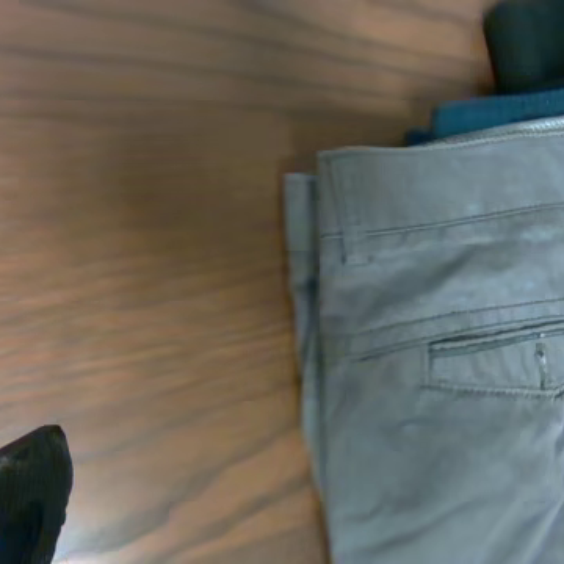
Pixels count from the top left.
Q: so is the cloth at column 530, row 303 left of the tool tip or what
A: no
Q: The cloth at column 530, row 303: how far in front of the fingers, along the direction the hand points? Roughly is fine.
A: ~13 cm
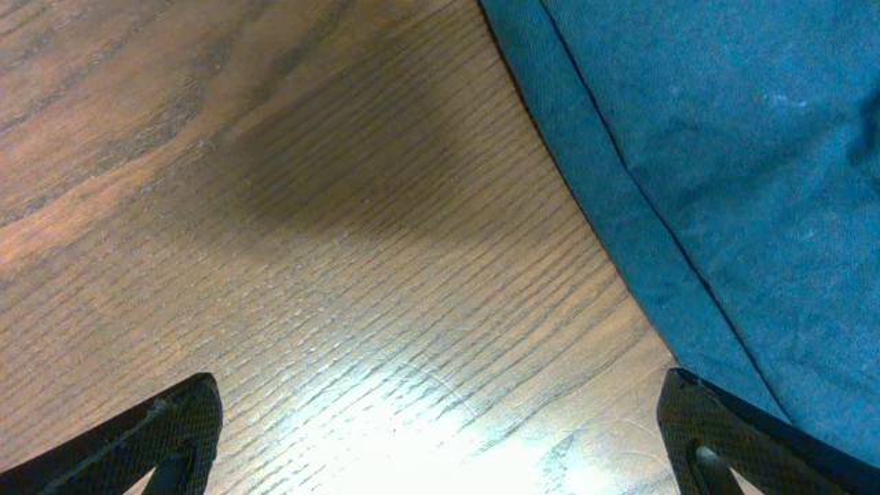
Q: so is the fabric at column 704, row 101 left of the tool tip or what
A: no
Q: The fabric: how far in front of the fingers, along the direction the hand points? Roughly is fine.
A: ~12 cm
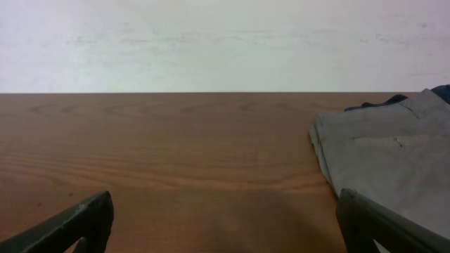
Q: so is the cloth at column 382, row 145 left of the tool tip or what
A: no
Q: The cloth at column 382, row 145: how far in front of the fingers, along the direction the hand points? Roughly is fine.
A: ~21 cm
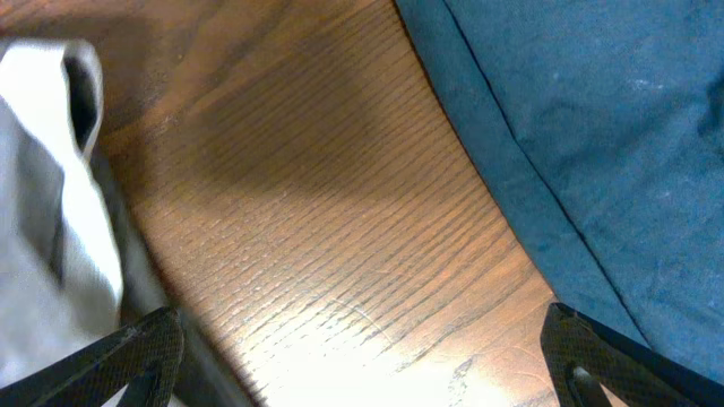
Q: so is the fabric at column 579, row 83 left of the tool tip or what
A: no
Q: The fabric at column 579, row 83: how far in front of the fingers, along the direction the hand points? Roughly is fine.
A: ~12 cm
